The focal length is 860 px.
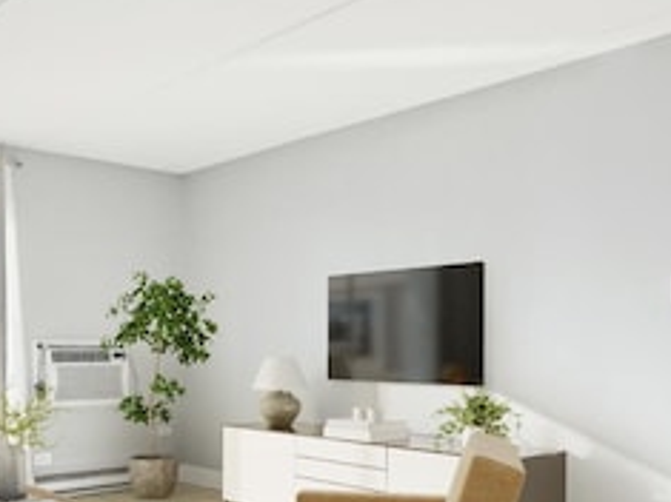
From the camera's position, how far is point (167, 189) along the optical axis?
285 inches

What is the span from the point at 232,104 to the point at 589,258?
7.64 ft

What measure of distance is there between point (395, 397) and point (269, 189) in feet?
6.46

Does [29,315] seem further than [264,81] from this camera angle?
Yes

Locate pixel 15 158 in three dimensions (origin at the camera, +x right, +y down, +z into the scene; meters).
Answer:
(-2.33, -0.65, 6.32)

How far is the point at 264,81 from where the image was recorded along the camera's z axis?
4881mm

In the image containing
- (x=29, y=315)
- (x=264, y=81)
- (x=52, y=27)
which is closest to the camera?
(x=52, y=27)

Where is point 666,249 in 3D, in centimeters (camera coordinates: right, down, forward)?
(156, 1, 407)

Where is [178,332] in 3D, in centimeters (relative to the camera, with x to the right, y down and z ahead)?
(-118, 63, 637)

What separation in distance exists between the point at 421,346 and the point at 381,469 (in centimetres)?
84

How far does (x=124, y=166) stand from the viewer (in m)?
6.98

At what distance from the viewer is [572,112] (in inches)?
178

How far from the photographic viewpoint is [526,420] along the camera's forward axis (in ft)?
14.9

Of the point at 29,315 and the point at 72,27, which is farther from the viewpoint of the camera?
the point at 29,315

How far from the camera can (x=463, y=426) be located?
15.0ft

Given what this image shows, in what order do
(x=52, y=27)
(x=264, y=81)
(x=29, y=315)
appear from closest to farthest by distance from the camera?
(x=52, y=27), (x=264, y=81), (x=29, y=315)

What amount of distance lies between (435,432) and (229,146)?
8.79 feet

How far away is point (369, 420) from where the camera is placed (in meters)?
5.07

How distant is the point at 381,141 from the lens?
5.60 m

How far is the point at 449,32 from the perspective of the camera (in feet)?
13.6

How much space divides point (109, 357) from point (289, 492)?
84.8 inches

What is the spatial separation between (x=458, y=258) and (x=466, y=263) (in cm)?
9

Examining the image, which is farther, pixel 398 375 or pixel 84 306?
pixel 84 306
